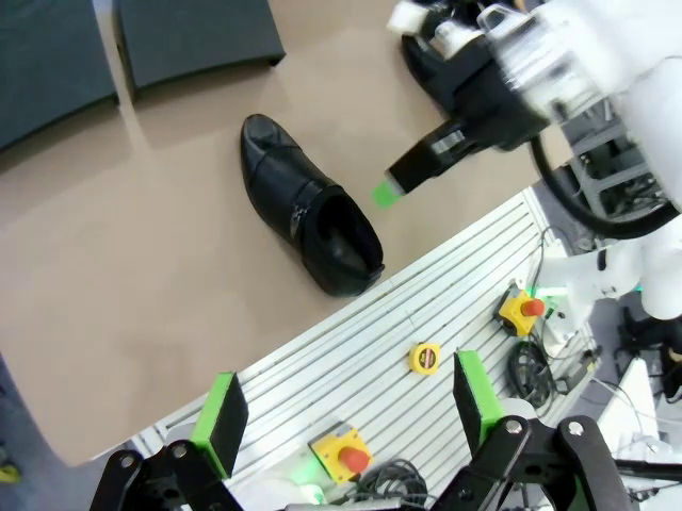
* **the shoe located at (309, 210) width estimate:** 9.5 centimeters.
